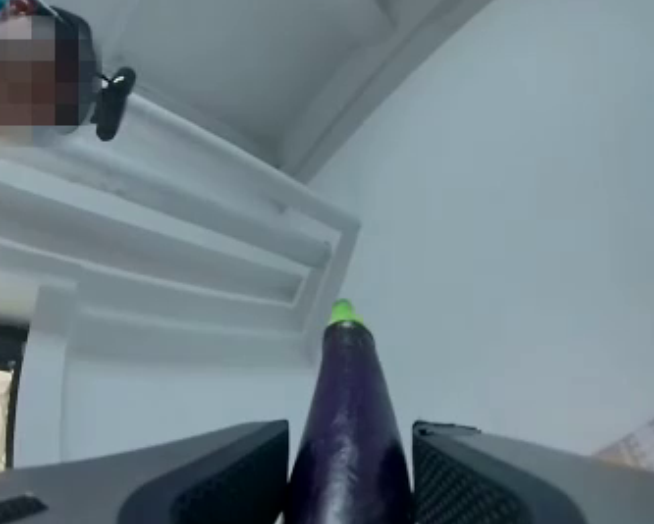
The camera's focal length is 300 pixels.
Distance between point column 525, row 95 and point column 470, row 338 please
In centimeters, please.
99.4 centimeters
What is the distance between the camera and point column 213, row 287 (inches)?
46.5 inches
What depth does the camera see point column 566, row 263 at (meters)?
0.719 meters
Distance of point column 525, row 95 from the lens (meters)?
0.968 meters
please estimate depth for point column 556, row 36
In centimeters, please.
92.0 centimeters
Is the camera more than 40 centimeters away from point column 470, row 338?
yes
